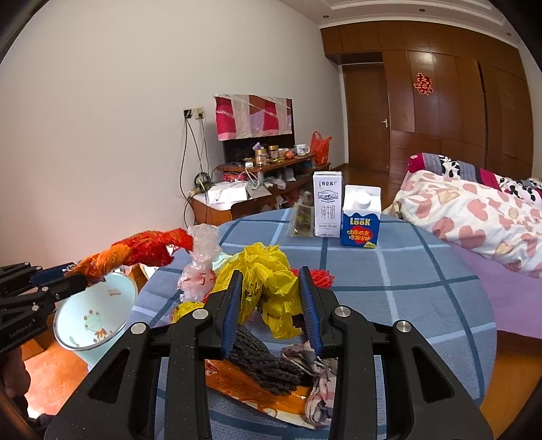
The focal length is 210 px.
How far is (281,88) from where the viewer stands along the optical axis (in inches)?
80.83

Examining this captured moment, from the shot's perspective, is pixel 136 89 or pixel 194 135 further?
pixel 194 135

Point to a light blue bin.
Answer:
(95, 315)

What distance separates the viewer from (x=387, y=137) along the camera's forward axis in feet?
9.980

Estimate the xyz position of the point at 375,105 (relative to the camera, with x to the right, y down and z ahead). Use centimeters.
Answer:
(192.5, -210.0, 295.7)

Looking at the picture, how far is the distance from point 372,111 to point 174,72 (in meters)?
3.332

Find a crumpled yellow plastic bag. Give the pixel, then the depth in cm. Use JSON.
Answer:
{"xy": [268, 281], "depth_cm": 10.6}

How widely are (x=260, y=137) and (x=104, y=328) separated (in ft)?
5.653

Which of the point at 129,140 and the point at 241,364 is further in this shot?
the point at 129,140

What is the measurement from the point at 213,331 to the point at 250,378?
140mm

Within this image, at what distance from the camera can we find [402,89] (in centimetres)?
214.0

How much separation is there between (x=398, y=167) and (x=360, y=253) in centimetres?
319.9

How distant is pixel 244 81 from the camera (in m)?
1.654

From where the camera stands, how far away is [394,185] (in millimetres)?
2824

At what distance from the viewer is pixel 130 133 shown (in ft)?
3.523

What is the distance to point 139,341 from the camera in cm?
5.4

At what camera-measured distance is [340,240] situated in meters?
0.388

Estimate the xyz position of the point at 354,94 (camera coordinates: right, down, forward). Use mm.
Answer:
(1621, -2404, 3162)

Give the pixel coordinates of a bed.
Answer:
(474, 217)

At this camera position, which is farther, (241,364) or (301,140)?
(301,140)
